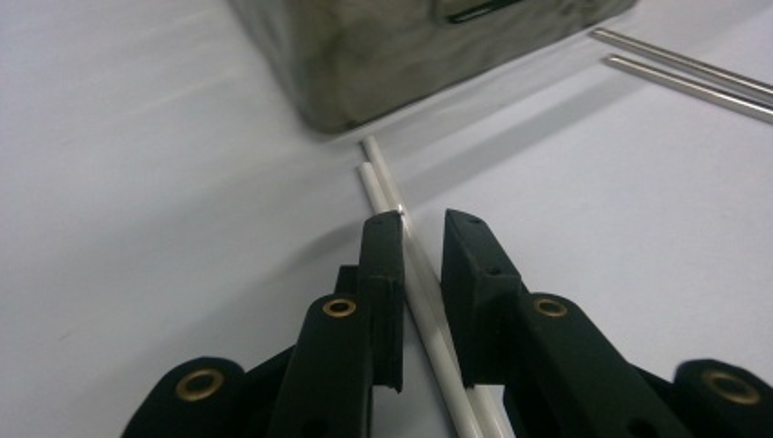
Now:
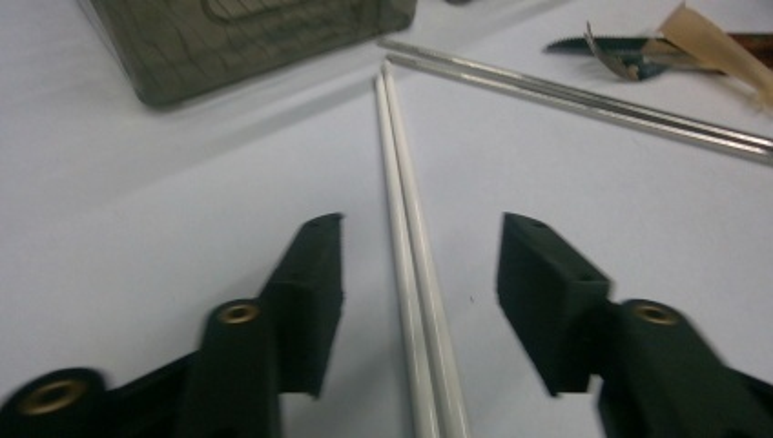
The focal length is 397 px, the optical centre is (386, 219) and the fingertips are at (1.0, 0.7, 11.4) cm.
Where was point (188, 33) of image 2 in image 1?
[398, 43]
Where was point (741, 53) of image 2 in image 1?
out of view
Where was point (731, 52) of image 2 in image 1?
out of view
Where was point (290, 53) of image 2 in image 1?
[497, 54]
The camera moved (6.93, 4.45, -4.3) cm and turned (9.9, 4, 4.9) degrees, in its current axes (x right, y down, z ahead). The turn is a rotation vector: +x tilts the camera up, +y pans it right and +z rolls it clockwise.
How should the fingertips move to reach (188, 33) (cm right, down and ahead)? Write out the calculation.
Same point in image 1: (398, 43)
Lens distortion: small
Without the rotation = (398, 43) rotated by (-9.9, -4, -4.9) degrees = (359, 120)
Disparity in x = 359 − 188 = 171 px
Pixels from centre = 359 − 386 = -27 px
Depth = (focal length × move right − pixels from centre × move ahead) ÷ disparity = (397 × 6.93 − (-27) × (-4.3)) ÷ 171 = (2751.21 − 116.1) ÷ 171 = 2635.11 ÷ 171 = 15.4 cm
Right of the camera = (x − centre x) × depth ÷ focal length = (188 − 386) × 15.4 ÷ 397 = -7.7 cm
Down from the camera = (y − centre y) × depth ÷ focal length = (33 − 219) × 15.4 ÷ 397 = -7.2 cm
From the fingertips = (right, down, depth) − fingertips = (-7.7, -7.2, 15.4) − (1.0, 0.7, 11.4) = (-8.7, -7.9, 4.0) cm
Between the fingers? no
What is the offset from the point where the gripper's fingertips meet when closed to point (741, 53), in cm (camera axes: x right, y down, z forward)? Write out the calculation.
Same point in image 1: out of view, so can't triangulate
Depth by eye ≈ 22.3 cm
Right of the camera ≈ 20.1 cm
Down from the camera ≈ -9.4 cm
From the fingertips = (right, down, depth) − fingertips = (20.1, -9.4, 22.3) − (1.0, 0.7, 11.4) = (19.1, -10.1, 10.9) cm
Between the fingers? no
